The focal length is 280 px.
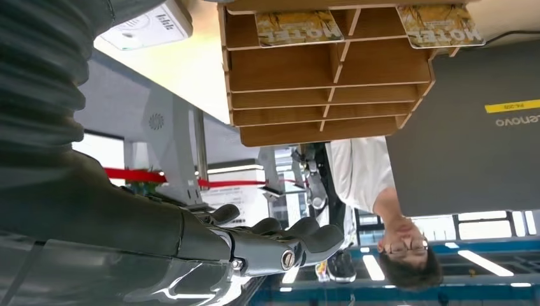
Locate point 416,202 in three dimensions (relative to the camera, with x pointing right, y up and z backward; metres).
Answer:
(0.200, -0.062, -0.370)

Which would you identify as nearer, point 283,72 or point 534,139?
point 283,72

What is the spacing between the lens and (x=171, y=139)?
1.48 meters

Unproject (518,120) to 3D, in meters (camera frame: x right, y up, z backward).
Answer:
(0.345, 0.050, -0.376)

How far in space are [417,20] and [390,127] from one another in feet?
0.53

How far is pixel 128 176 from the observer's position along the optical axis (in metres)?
1.27

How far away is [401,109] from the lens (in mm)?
315

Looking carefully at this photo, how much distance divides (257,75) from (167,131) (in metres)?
1.34

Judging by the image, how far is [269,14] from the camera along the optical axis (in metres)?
0.19

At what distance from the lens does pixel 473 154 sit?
375 millimetres

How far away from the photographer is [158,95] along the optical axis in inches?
59.49

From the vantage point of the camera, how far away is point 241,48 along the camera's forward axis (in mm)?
215

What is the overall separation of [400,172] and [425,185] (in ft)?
0.12

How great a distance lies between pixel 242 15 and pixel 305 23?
0.06 metres

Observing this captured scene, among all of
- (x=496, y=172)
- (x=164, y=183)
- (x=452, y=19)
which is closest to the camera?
(x=452, y=19)

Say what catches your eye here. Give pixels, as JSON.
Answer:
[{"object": "card reader", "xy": [148, 27]}]

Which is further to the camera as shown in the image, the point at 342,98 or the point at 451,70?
the point at 451,70

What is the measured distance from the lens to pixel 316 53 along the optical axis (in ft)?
0.91
